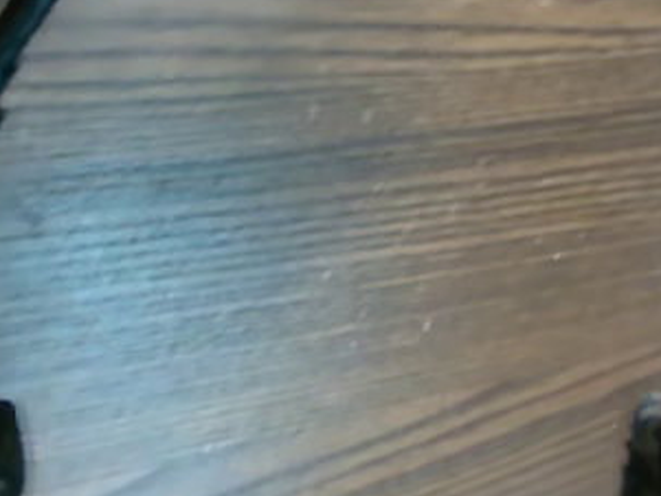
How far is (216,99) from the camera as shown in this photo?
14.5cm

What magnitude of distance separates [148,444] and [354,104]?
0.10 meters

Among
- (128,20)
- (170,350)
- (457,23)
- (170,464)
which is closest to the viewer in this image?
(128,20)

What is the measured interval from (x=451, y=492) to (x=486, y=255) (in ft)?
0.33

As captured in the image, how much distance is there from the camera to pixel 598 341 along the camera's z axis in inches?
9.20

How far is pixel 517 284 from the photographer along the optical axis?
0.21 meters

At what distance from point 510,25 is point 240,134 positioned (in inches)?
2.60

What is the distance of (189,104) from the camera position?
0.14 m

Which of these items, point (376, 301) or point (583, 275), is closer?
point (376, 301)

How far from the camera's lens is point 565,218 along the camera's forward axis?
198 mm

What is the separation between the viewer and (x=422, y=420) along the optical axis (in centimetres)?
22.4

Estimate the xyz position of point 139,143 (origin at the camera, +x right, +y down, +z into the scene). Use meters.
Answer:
(-0.039, -0.021, 0.145)

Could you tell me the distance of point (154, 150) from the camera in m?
0.15

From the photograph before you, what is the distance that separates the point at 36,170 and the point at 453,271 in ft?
0.35

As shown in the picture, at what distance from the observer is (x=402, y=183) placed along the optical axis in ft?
0.57

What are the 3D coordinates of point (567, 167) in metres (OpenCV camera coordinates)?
(0.063, -0.021, 0.188)

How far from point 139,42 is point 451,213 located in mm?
89

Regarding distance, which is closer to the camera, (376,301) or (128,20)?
(128,20)

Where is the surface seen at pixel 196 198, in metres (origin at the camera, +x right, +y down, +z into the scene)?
(-0.029, -0.011, 0.156)

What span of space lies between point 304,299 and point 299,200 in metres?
0.03

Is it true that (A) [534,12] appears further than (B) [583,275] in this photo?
No

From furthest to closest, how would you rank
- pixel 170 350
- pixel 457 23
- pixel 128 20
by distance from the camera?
pixel 170 350
pixel 457 23
pixel 128 20

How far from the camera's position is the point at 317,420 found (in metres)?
0.21
